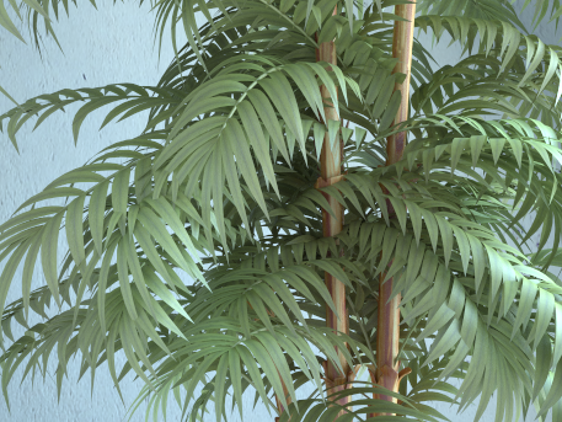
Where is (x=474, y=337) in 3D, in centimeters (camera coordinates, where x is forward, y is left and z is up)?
(116, -20, -13)

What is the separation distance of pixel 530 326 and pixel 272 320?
29 centimetres

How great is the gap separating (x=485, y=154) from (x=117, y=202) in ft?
1.52

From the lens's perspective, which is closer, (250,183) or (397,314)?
(250,183)

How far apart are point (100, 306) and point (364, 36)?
58cm

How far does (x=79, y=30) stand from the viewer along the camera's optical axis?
229 centimetres

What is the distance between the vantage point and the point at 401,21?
1335 mm

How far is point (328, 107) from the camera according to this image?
1.31 m

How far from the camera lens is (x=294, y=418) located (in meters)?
1.29

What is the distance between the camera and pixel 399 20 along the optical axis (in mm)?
1309

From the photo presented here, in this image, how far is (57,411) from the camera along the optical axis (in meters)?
2.36

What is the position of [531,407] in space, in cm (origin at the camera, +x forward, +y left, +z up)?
(285, -62, -48)

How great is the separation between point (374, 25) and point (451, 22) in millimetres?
119

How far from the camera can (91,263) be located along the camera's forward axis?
1063 mm

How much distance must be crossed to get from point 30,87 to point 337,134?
1.13 metres

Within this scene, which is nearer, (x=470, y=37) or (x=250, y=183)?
(x=250, y=183)

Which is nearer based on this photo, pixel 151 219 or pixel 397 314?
pixel 151 219

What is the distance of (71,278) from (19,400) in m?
1.34

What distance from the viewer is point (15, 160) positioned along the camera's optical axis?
227 cm

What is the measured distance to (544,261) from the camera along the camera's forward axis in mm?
1458

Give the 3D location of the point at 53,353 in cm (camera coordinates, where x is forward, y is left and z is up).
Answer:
(234, 49, -31)
